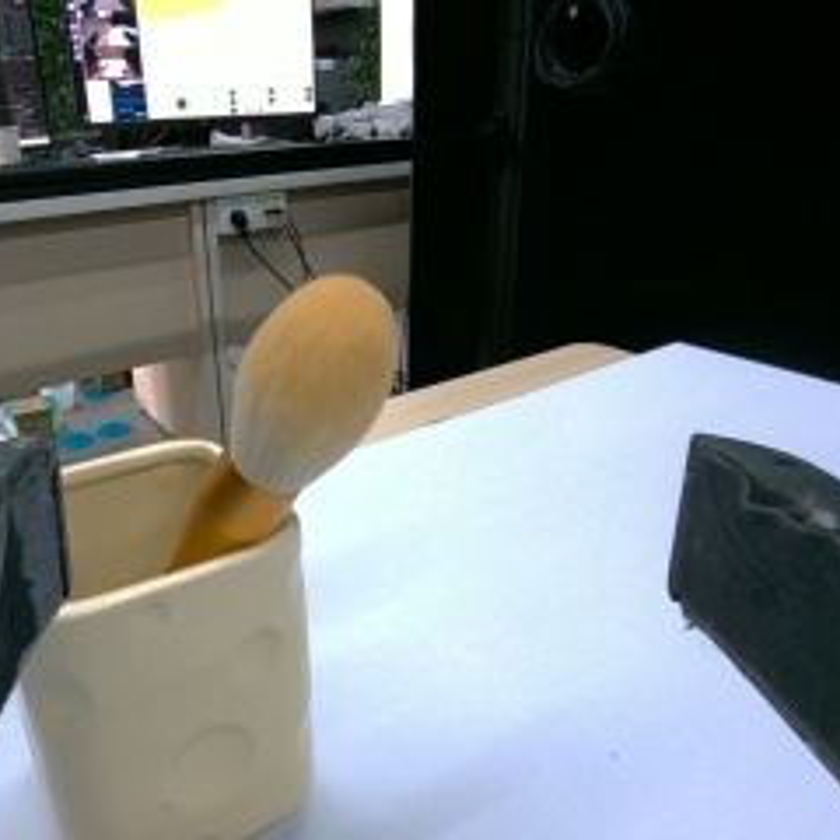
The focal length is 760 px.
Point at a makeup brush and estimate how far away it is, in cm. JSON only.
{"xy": [313, 383], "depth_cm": 17.5}
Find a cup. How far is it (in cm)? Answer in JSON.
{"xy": [166, 687], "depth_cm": 19.5}
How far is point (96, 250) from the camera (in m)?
1.557
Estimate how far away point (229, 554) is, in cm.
20.0
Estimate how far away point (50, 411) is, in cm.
217.4
